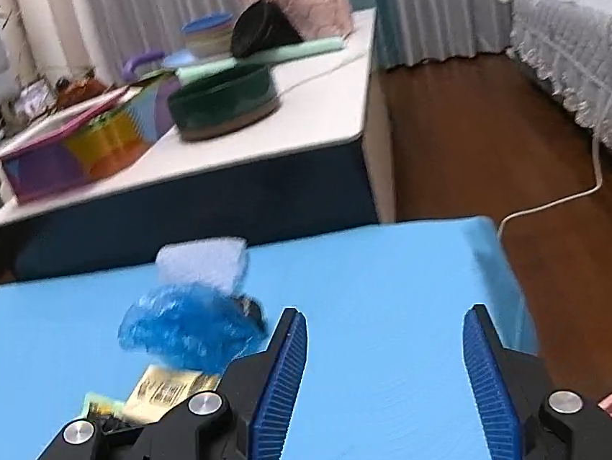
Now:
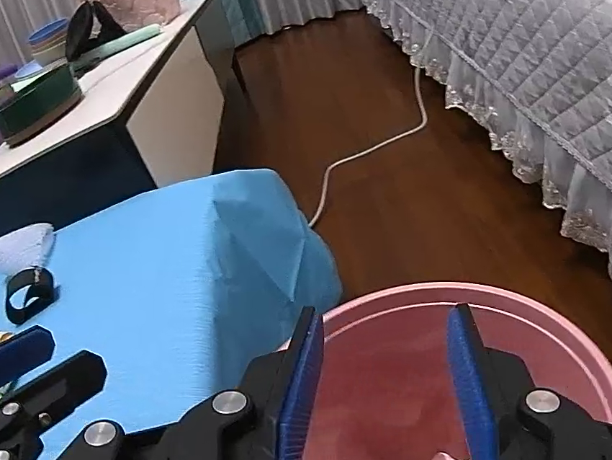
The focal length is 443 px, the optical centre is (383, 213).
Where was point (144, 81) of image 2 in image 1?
[365, 100]
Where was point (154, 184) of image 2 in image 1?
[377, 218]
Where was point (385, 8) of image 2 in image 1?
[546, 58]
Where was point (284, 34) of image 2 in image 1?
[422, 67]
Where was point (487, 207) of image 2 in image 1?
out of view
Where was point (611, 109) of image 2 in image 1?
out of view
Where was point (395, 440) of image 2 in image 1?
out of view
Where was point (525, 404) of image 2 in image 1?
on the gripper
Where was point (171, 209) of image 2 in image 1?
[419, 253]
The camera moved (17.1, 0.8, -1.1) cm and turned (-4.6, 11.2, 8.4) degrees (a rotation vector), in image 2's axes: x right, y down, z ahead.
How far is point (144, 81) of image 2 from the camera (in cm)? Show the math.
Match in image 1: (365, 100)
Lens distortion: too large to triangulate
Depth by eye: about 49.9 cm
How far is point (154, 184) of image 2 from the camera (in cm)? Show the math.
Match in image 1: (377, 218)
Lens distortion: too large to triangulate
Depth by eye: about 47.2 cm
